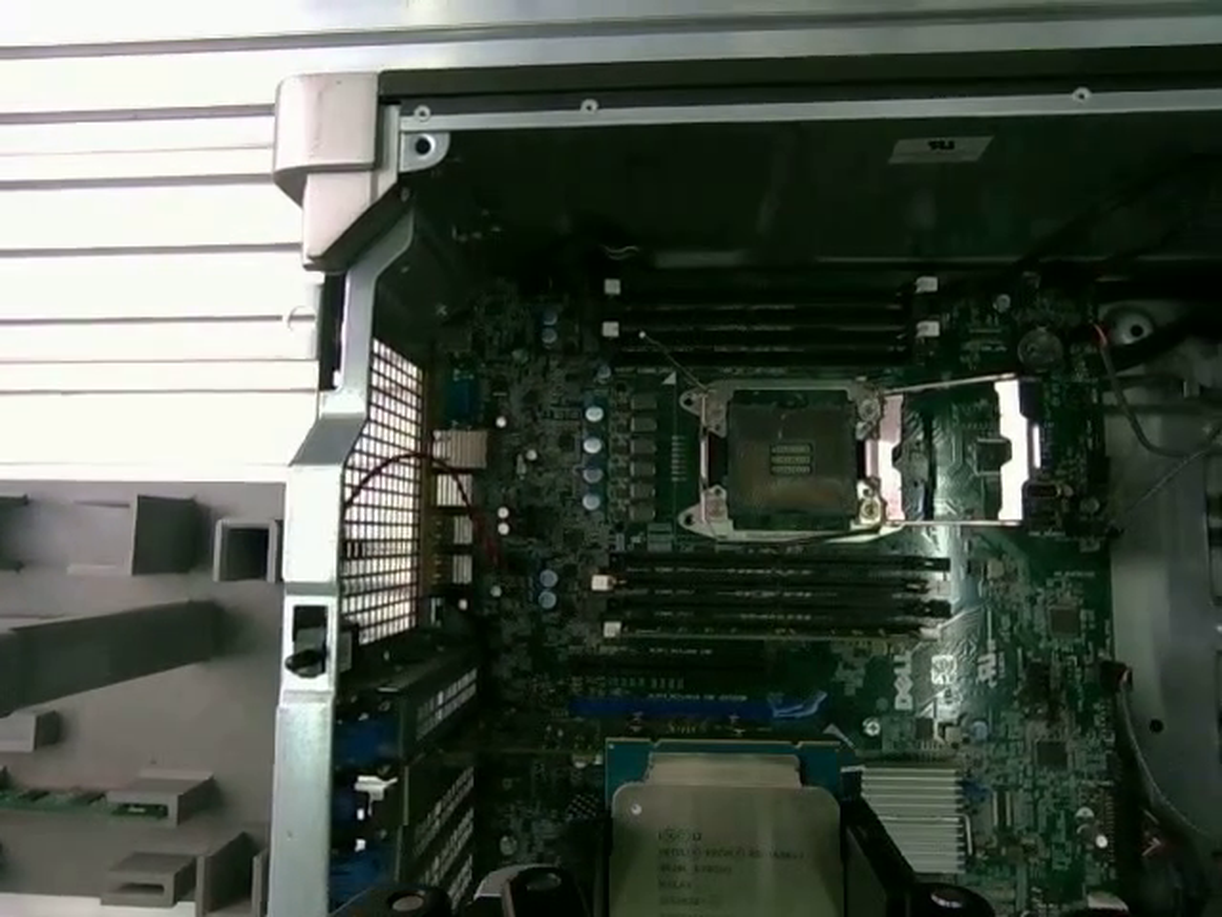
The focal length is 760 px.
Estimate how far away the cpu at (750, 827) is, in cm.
14.0
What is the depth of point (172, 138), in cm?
40.0
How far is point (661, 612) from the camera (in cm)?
34.6
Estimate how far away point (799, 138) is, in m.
0.226
